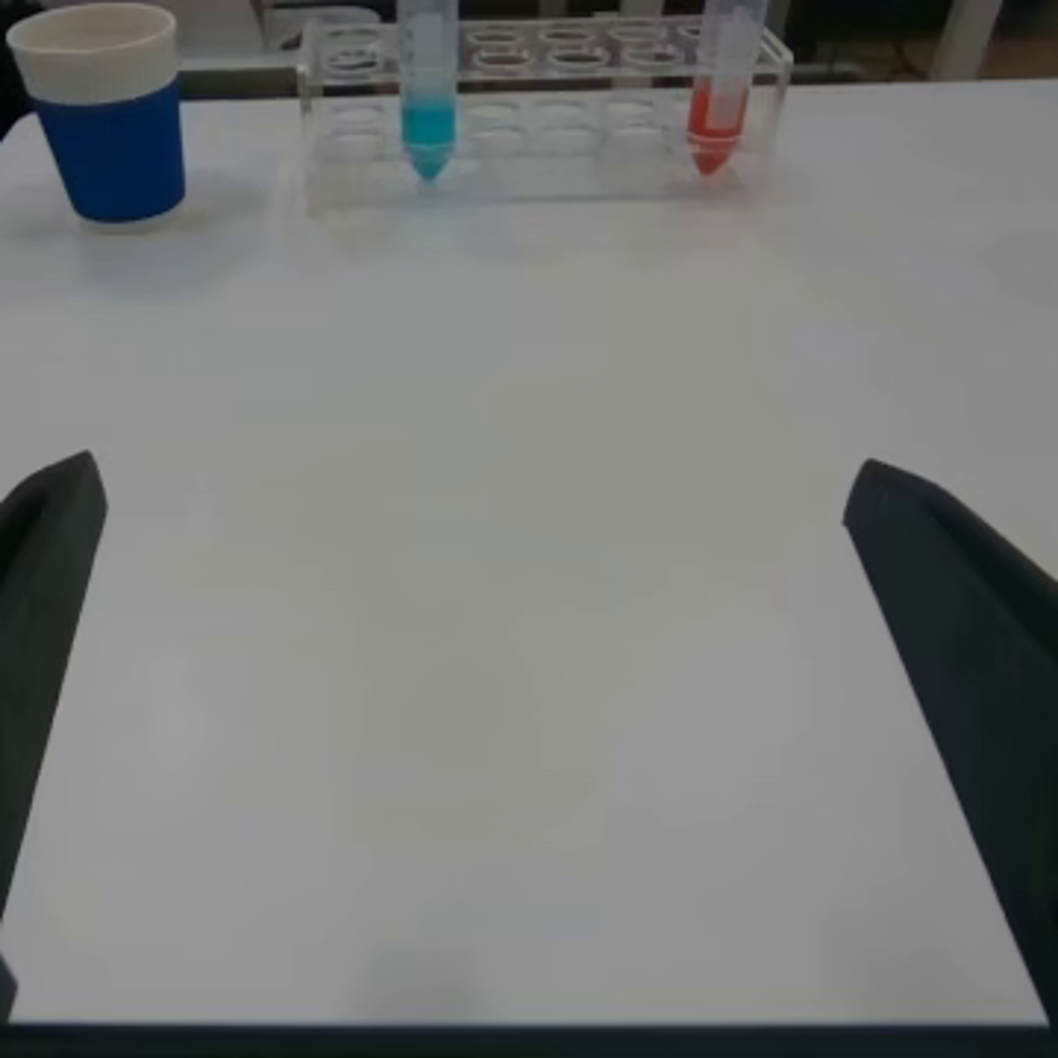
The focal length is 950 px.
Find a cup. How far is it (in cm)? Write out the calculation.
Location: (95, 54)
Endpoints: (38, 119), (176, 110)
Size in pixels = √((176 − 38)² + (119 − 110)²) = 138 px
True size ≈ 6.4 cm
Depth = focal length × true size ÷ size in pixels = 950 × 6.4 ÷ 138 = 44.1 cm
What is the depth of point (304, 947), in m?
0.222
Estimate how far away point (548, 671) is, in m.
0.277
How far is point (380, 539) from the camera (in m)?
0.319
